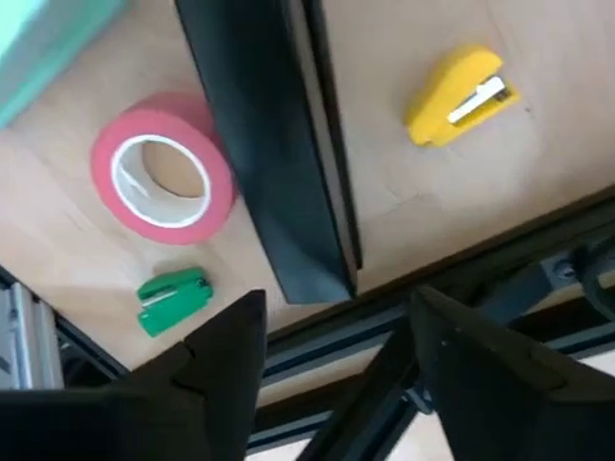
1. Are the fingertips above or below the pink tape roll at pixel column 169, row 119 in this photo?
below
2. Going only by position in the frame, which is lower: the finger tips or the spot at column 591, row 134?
the finger tips
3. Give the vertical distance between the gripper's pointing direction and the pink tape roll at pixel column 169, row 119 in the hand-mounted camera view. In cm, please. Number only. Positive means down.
-4.1
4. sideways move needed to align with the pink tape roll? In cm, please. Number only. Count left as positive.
5.9
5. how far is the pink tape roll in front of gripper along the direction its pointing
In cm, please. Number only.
6.8
